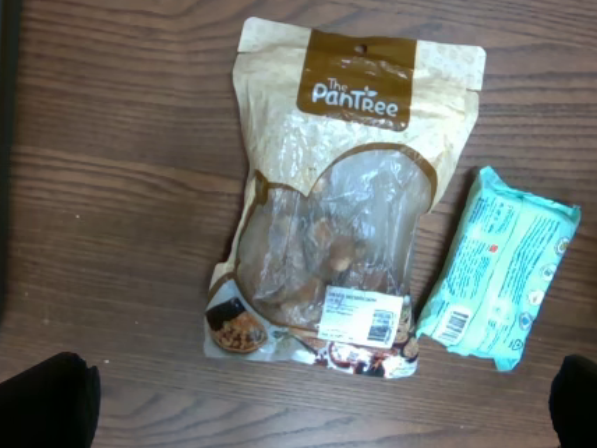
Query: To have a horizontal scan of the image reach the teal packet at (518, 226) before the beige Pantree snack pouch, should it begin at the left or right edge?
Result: right
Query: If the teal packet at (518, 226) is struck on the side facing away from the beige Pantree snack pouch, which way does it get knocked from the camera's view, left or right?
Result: left
